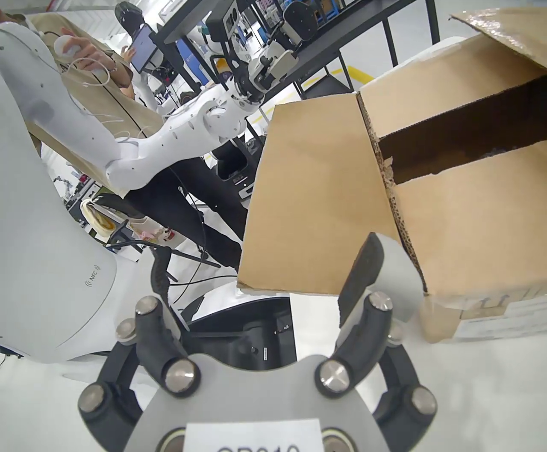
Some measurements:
Are the camera and the spot at (344, 38) separated by more than 30cm? Yes or no? Answer: yes
Looking at this photo, what's the depth of the spot at (284, 64)? Answer in centimeters. Answer: approx. 30.6cm
Could you estimate how far the spot at (222, 123) is from the camera? Answer in centimeters. Answer: approx. 45.9cm
Give the 3D distance separating the spot at (158, 153) and the spot at (222, 123). Answer in centimeters. Answer: approx. 17.8cm
